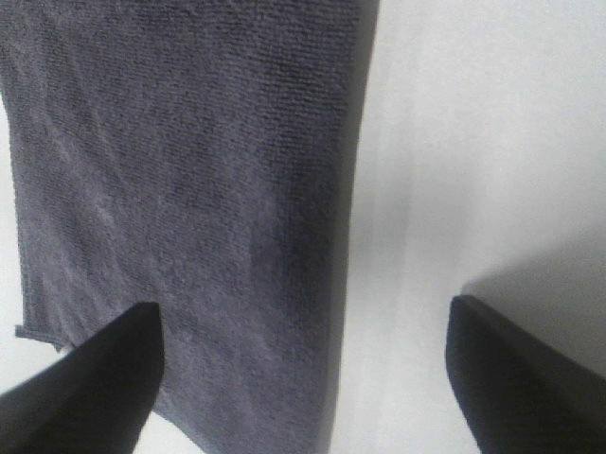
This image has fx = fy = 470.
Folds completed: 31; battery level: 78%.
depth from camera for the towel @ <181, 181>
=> Approximately 15.2 centimetres
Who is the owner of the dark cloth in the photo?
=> The photo does not show who owns the dark cloth, so this cannot be determined.
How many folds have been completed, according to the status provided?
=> According to the status, 31 folds have been completed.
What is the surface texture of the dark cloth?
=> Fuzzy, looped terry texture
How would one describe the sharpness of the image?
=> The image is somewhat soft and slightly blurry, with little fine detail.
